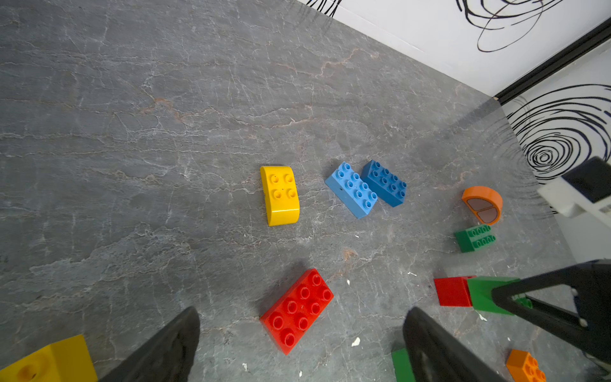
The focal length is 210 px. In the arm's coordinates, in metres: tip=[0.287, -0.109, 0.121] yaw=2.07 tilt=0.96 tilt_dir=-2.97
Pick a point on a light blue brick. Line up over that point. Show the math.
Light blue brick: at (344, 182)
Going straight down, the gripper lands at: (249, 305)
Gap right in the image ≈ 0.100 m
Gap up in the image ≈ 0.127 m
Image right, in the arm's axes = (cos(yaw), sin(yaw)) = (cos(2.07), sin(2.07)) = (-0.479, 0.878)
Image up, in the arm's axes = (-sin(yaw), cos(yaw)) = (-0.878, -0.479)
Move = gap right * image right + gap up * image up = 0.100 * (-0.479, 0.878) + 0.127 * (-0.878, -0.479) = (-0.159, 0.027) m
Goal = tip + move = (0.287, -0.109) + (-0.159, 0.027) = (0.128, -0.082) m
Distance to move = sqrt((-0.159)^2 + 0.027^2) = 0.161 m
Lined up already (within 0.02 m)? 0.161 >= 0.02, so no
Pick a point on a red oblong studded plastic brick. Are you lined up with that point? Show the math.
Red oblong studded plastic brick: at (296, 311)
Going straight down, the gripper lands at: (249, 305)
Gap right in the image ≈ 0.035 m
Gap up in the image ≈ -0.004 m
Image right, in the arm's axes = (cos(yaw), sin(yaw)) = (cos(2.07), sin(2.07)) = (-0.479, 0.878)
Image up, in the arm's axes = (-sin(yaw), cos(yaw)) = (-0.878, -0.479)
Move = gap right * image right + gap up * image up = 0.035 * (-0.479, 0.878) + (-0.004) * (-0.878, -0.479) = (-0.013, 0.033) m
Goal = tip + move = (0.287, -0.109) + (-0.013, 0.033) = (0.274, -0.076) m
Distance to move = sqrt((-0.013)^2 + 0.033^2) = 0.035 m
Lined up (within 0.02 m)? 0.035 >= 0.02, so no
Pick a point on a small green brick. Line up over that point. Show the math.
Small green brick: at (476, 237)
Going straight down, the gripper lands at: (249, 305)
Gap right in the image ≈ 0.341 m
Gap up in the image ≈ 0.084 m
Image right, in the arm's axes = (cos(yaw), sin(yaw)) = (cos(2.07), sin(2.07)) = (-0.479, 0.878)
Image up, in the arm's axes = (-sin(yaw), cos(yaw)) = (-0.878, -0.479)
Move = gap right * image right + gap up * image up = 0.341 * (-0.479, 0.878) + 0.084 * (-0.878, -0.479) = (-0.237, 0.259) m
Goal = tip + move = (0.287, -0.109) + (-0.237, 0.259) = (0.050, 0.150) m
Distance to move = sqrt((-0.237)^2 + 0.259^2) = 0.351 m
Lined up already (within 0.02 m)? 0.351 >= 0.02, so no
